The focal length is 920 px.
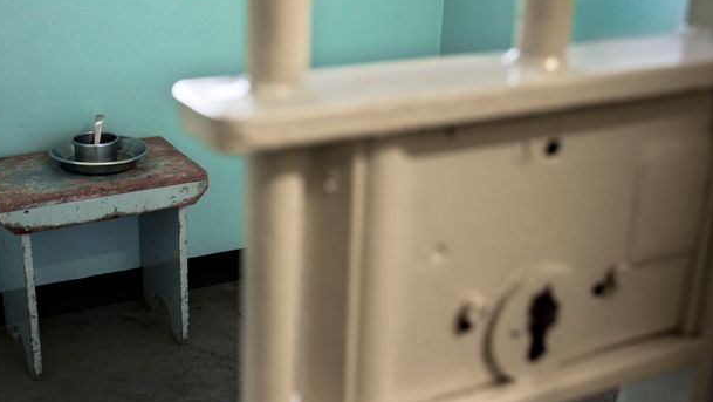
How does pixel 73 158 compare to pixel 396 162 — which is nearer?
pixel 396 162

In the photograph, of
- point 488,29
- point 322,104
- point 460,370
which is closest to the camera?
point 322,104

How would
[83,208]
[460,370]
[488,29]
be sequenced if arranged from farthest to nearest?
[488,29], [83,208], [460,370]

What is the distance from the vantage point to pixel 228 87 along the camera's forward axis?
447 millimetres

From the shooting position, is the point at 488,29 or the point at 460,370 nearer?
the point at 460,370

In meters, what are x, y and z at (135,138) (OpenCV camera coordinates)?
(-0.66, -0.18, 2.71)

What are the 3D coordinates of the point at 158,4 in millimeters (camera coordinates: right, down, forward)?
(-588, -585, 2720)

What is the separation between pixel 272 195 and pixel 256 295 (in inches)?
2.2

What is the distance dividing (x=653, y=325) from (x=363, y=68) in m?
0.28

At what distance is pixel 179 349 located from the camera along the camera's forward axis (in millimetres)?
2656

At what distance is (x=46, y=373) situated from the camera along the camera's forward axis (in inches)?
98.9

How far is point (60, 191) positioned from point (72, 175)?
0.13 metres

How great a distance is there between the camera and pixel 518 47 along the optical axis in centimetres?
53

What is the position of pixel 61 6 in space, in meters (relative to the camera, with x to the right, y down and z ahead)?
(-0.83, -0.55, 2.58)

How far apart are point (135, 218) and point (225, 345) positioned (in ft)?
1.66

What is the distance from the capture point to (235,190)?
9.94 feet

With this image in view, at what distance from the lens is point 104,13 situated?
8.68 ft

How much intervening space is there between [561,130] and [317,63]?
2597 millimetres

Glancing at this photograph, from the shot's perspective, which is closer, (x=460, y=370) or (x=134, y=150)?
(x=460, y=370)

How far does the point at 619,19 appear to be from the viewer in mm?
2517

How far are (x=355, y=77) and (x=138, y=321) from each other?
8.08ft

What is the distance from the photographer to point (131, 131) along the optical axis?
9.20 feet

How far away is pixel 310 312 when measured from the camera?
0.49 metres
